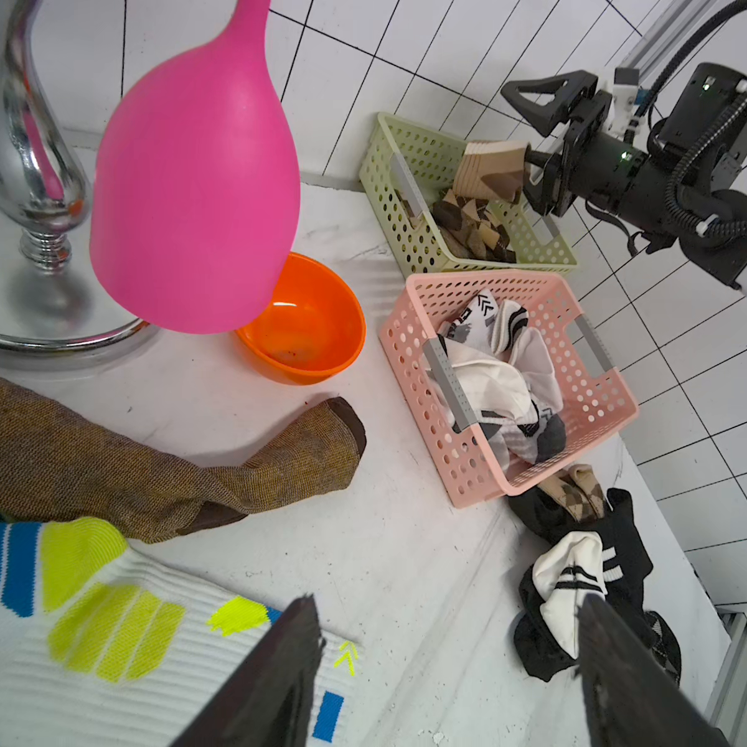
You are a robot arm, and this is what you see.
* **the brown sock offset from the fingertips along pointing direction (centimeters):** 12.5
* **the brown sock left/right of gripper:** left
